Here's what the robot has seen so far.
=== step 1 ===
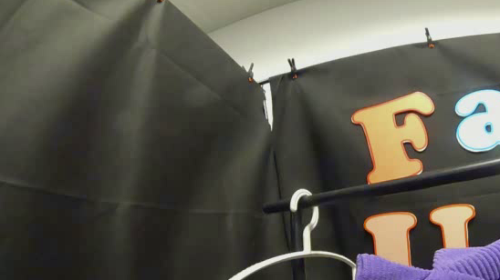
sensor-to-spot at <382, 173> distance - 77.6 cm.
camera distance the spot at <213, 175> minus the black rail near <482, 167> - 49.3 cm.
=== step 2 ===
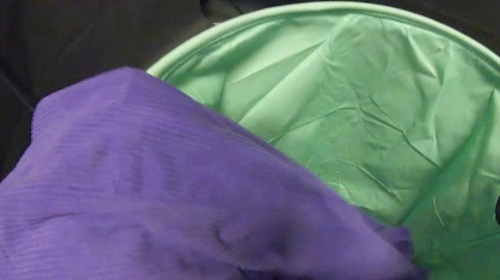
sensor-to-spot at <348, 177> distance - 45.8 cm.
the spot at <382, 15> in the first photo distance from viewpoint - 190.4 cm.
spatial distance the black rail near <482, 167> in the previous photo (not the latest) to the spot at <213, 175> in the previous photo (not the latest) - 58.7 cm.
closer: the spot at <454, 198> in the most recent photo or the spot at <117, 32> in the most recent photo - The spot at <454, 198> in the most recent photo.
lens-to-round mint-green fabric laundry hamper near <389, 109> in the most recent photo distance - 32.4 cm.
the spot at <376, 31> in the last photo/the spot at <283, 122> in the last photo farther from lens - The spot at <283, 122> in the last photo.
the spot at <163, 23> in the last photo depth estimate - 77.6 cm.
